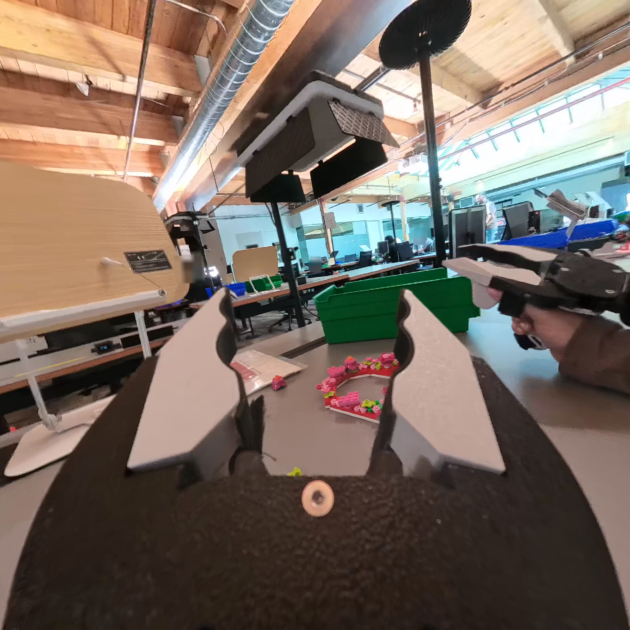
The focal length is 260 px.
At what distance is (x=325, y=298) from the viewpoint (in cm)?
62.0

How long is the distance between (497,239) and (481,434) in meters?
3.58

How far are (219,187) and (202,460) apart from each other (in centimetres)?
503.1

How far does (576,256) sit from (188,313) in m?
3.62

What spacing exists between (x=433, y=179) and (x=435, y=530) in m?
1.65

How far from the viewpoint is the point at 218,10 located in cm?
253.5

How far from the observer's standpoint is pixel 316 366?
45.0 centimetres

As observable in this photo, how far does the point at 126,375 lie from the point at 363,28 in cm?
276.5

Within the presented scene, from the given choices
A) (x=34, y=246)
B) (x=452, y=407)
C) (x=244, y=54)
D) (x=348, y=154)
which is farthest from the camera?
(x=244, y=54)

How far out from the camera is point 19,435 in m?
0.39

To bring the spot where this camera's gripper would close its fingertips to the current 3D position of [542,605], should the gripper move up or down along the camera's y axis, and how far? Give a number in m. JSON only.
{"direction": "down", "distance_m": 0.057}

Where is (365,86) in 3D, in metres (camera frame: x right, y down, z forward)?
(0.649, -2.931, 3.385)

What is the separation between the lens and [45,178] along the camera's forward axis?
0.39m

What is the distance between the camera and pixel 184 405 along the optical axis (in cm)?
7.1

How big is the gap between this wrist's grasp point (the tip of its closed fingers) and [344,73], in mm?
4912

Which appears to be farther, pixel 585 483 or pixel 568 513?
pixel 585 483

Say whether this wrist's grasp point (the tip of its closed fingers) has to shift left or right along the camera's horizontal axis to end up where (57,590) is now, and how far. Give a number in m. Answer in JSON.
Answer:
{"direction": "left", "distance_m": 0.041}

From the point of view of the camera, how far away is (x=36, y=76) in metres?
2.89

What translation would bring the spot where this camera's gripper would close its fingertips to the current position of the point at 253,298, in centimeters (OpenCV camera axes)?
(-41.6, -9.5, 163.4)

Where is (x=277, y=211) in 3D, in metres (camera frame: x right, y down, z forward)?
(-0.100, -0.276, 0.704)

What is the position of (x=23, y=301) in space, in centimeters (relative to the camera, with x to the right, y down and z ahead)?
(-35.9, -1.6, 32.5)

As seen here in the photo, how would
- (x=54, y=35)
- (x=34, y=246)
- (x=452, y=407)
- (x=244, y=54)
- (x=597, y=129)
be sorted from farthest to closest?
1. (x=597, y=129)
2. (x=54, y=35)
3. (x=244, y=54)
4. (x=34, y=246)
5. (x=452, y=407)

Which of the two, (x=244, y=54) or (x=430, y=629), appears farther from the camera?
(x=244, y=54)

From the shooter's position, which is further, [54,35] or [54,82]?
[54,82]

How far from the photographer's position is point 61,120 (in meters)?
3.25

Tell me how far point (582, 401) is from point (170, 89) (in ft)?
13.71

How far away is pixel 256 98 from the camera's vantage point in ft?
9.86
